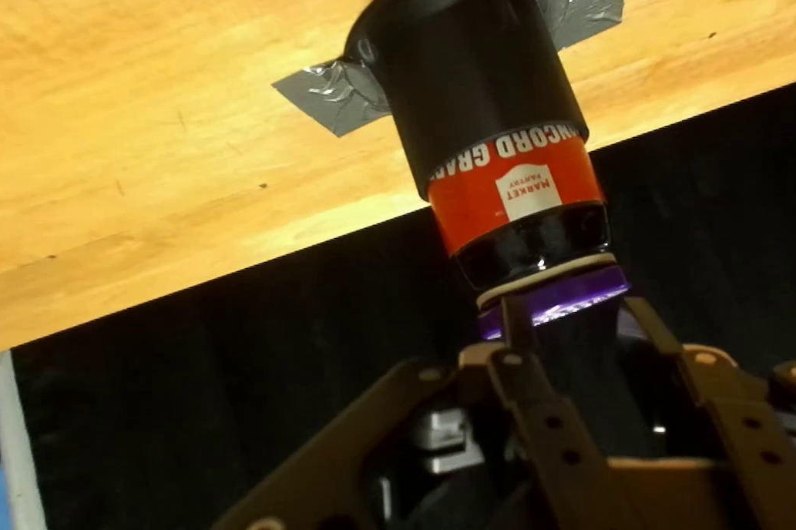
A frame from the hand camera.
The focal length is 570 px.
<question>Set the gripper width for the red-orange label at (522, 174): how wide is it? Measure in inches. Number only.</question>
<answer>1.2</answer>
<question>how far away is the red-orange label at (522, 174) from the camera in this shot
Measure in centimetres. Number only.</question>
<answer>20.7</answer>
